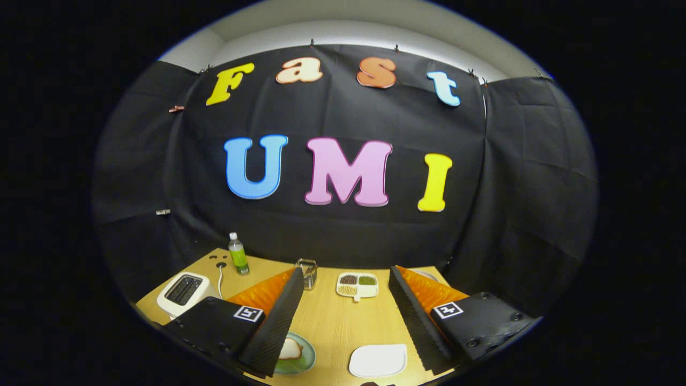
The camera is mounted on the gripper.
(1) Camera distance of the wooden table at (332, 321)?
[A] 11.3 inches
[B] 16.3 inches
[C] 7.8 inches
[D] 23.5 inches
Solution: B
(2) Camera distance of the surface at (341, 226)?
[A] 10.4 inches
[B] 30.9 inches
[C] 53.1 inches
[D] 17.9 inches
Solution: B
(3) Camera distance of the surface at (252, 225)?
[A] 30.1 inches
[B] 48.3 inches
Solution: A
